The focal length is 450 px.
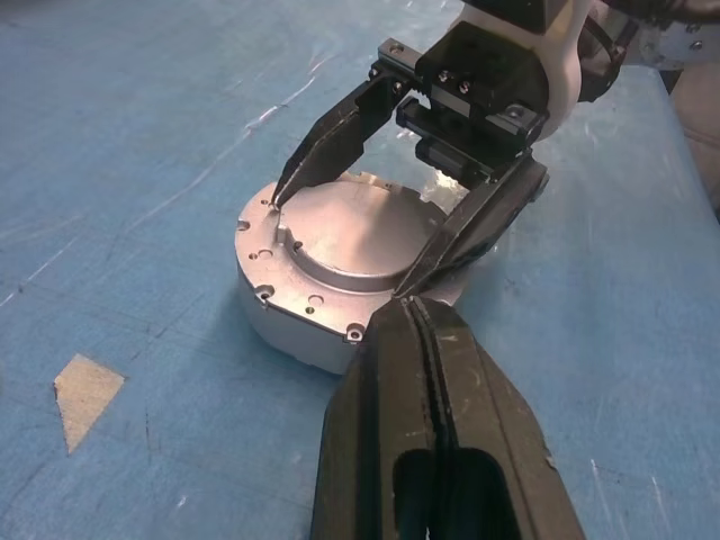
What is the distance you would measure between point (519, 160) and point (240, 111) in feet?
0.66

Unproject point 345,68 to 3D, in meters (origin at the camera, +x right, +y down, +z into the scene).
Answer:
(-0.013, -0.165, 0.350)

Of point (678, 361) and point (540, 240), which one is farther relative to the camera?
point (540, 240)

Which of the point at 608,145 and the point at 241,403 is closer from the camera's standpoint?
the point at 241,403

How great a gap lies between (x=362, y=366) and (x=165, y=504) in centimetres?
10.7

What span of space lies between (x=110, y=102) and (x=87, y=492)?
0.25 metres

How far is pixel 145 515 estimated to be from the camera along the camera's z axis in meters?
0.14

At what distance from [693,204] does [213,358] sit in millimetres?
293

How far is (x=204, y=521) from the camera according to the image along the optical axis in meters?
0.14

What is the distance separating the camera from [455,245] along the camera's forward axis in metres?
0.15

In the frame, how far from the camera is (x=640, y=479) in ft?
0.52

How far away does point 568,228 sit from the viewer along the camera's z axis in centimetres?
24.6

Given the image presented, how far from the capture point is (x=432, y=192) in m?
0.26

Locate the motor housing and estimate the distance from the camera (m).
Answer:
(338, 280), 0.153 m

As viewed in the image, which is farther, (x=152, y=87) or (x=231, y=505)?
(x=152, y=87)

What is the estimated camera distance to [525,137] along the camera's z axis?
0.16 metres

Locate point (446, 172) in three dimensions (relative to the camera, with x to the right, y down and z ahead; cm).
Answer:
(3.8, -4.5, 19.7)

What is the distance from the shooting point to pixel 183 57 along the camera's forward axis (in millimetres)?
336
